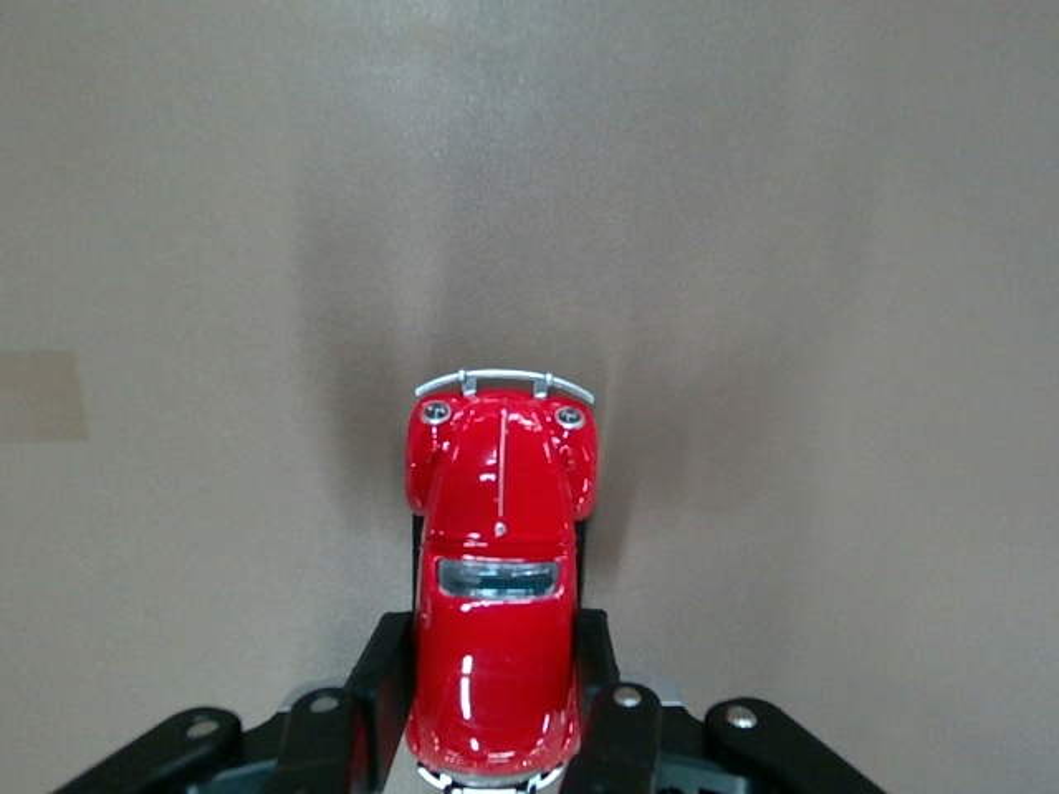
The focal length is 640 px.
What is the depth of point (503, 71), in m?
0.150
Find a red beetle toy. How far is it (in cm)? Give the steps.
Location: (502, 454)
Edge pixels: (416, 581), (579, 581)
Size in the image = 579 - 416 = 163 px
Physical size ≈ 3.7 cm
Depth = focal length × physical size / size in the image = 640 × 3.7 / 163 = 14.5 cm
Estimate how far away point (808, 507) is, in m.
0.173
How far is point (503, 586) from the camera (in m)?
0.138
